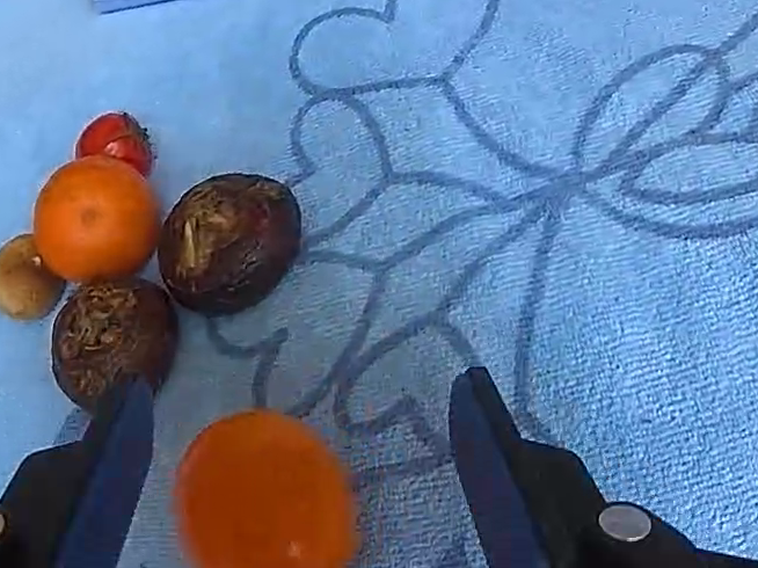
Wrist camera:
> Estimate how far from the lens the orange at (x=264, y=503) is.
12.3 cm
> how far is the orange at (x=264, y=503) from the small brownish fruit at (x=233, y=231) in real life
7.8 cm
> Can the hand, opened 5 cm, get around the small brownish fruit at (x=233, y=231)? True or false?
true
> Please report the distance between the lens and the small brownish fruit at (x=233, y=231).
18.3 cm
